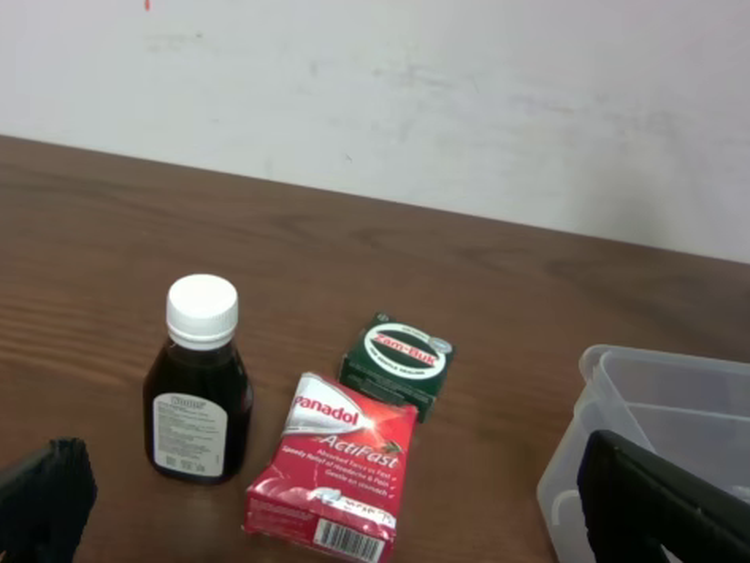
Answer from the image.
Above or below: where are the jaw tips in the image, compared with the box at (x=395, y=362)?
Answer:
below
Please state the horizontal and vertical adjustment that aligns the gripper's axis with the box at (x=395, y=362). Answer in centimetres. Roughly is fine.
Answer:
right by 5 cm, down by 12 cm
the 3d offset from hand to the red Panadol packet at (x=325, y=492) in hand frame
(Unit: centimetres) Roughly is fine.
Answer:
right by 0 cm, down by 12 cm, forward by 10 cm
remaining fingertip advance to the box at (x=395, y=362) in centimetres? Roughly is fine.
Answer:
20 cm
